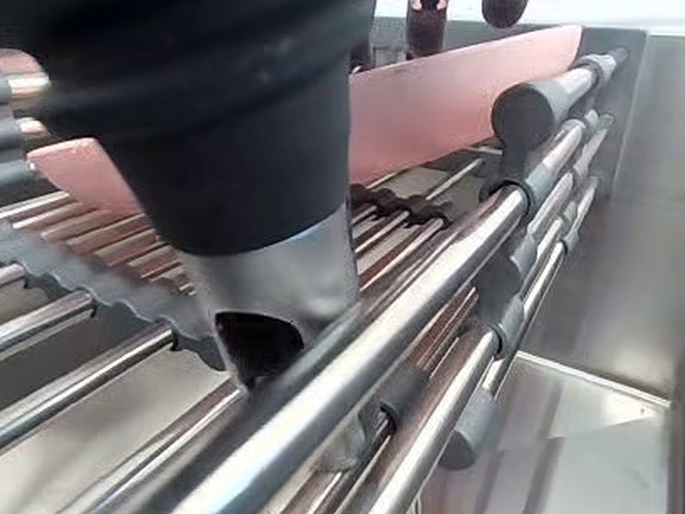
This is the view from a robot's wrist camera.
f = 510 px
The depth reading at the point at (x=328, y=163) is 5.8 cm.
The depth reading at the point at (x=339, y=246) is 6.6 cm.
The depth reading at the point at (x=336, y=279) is 6.7 cm.
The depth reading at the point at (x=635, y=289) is 28.9 cm.
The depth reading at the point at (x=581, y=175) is 17.9 cm.
